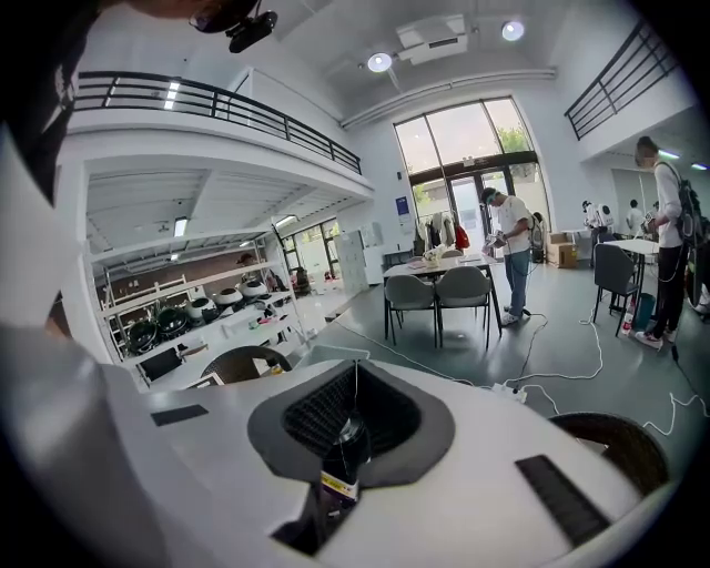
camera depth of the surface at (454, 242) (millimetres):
3630
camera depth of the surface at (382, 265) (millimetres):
4490
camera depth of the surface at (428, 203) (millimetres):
3991
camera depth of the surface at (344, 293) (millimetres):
4937
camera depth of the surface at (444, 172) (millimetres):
3597
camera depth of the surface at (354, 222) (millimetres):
4979
